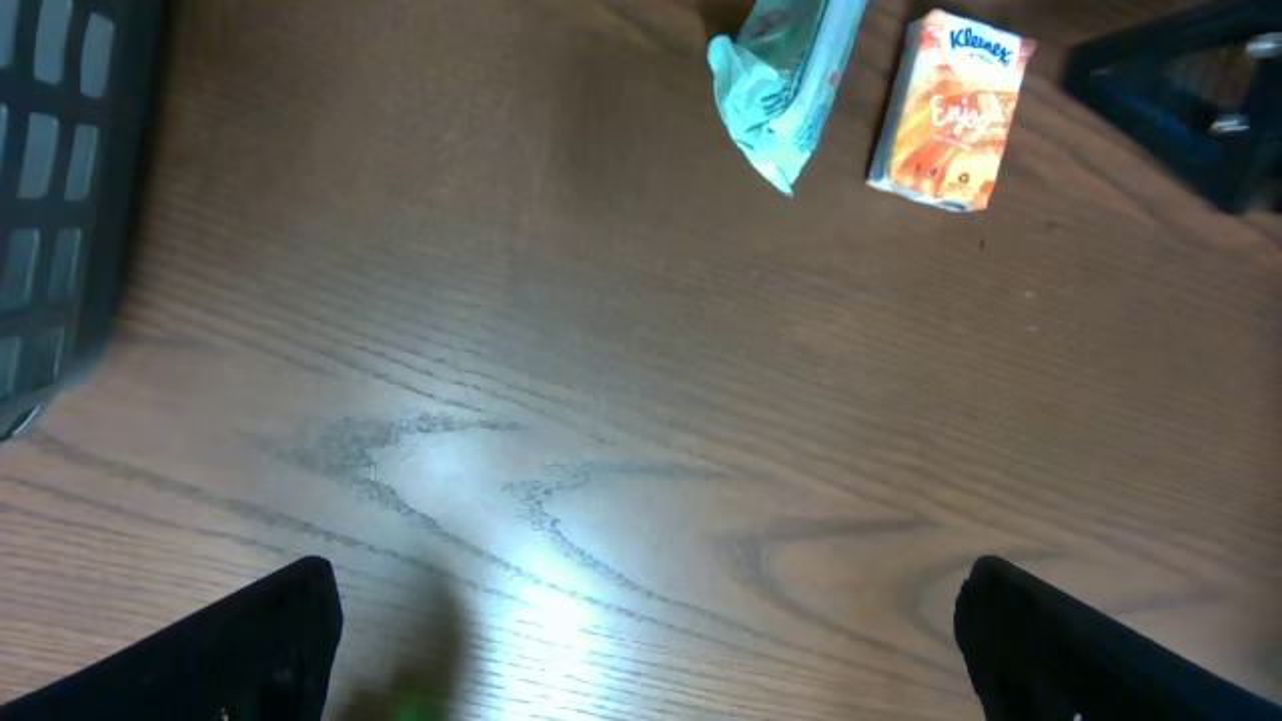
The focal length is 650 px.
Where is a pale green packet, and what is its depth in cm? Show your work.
Pixel: (782, 63)
Edge pixels: (708, 55), (833, 99)
Apparent span = sqrt((833 - 708)^2 + (99 - 55)^2) = 133 px
True span: about 5.6 cm
Depth = focal length * true span / apparent span = 650 * 5.6 / 133 = 27.4 cm
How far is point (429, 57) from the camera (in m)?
0.28
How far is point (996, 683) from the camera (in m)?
0.09
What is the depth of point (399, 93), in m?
0.28
